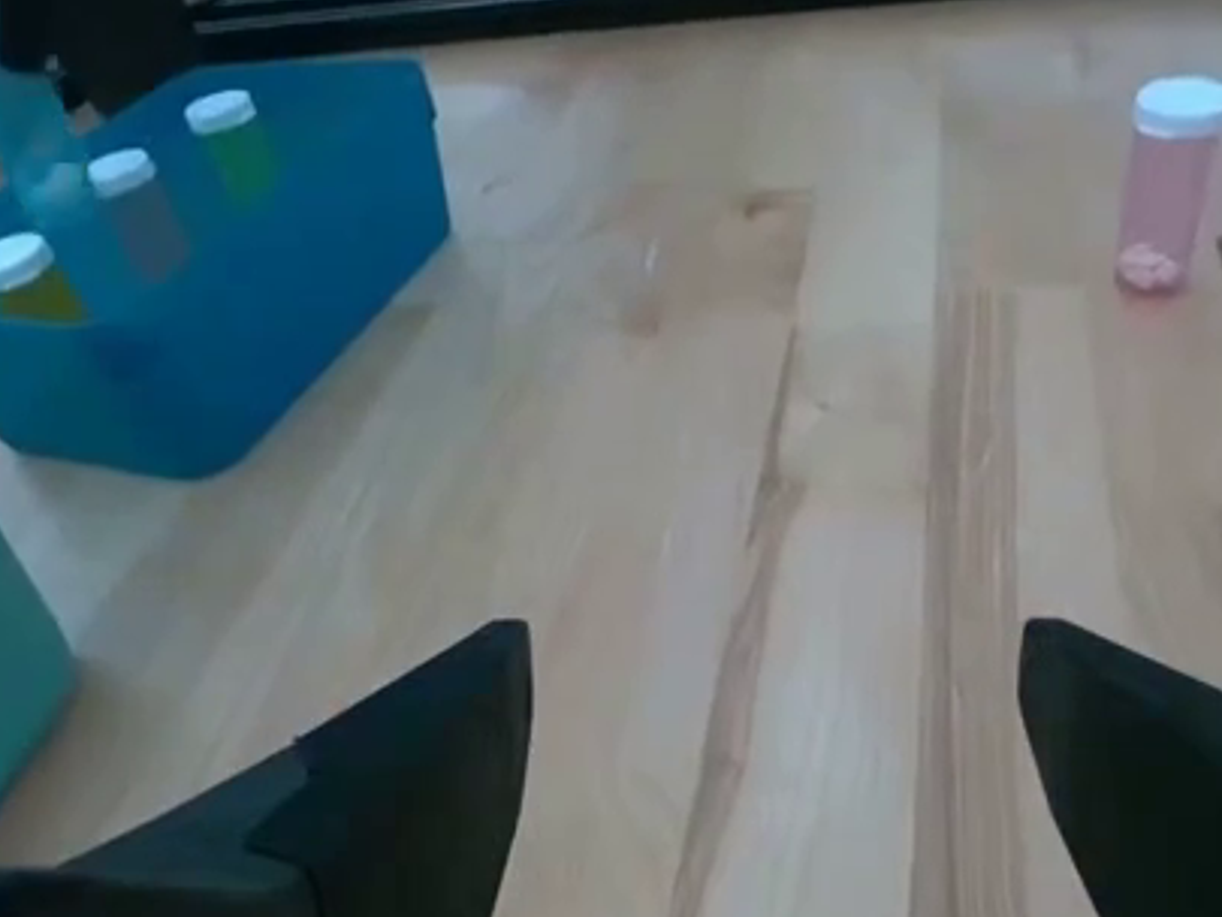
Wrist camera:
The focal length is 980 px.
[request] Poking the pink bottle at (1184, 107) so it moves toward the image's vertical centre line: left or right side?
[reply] right
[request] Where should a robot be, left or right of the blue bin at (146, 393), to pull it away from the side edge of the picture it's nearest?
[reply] right
